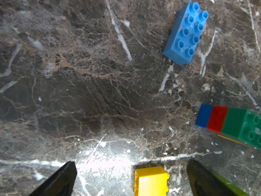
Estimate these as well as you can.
Input: What left/right and up/down correction puts the blue brick at pixel column 186, row 33 dead ahead of the jaws? Give it in cm. Just the number. Use signs: + is right and down.
Output: (+6.8, -9.2)
Input: State the distance between the gripper fingertips and the yellow brick at pixel column 150, row 184. Give it in cm. Just the number.
Output: 7.0
Input: How much more must the gripper move forward for its fingers to be level with the blue brick at pixel column 186, row 33? Give it in cm. Just the number.
Output: 9.6
